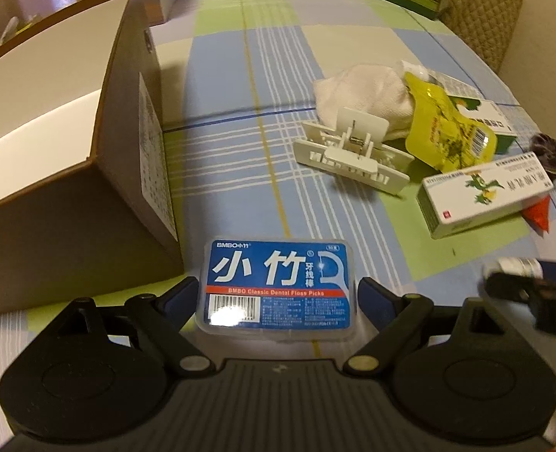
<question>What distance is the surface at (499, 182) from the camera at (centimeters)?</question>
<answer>16.3 centimeters.</answer>
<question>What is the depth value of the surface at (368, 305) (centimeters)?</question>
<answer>12.4 centimeters.</answer>
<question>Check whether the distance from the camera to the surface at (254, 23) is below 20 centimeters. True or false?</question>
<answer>False.</answer>
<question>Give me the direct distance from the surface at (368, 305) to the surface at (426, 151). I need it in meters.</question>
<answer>0.117 meters.</answer>
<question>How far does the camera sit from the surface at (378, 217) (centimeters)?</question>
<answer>19.2 centimeters.</answer>
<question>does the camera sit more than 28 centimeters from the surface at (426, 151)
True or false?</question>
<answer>False.</answer>
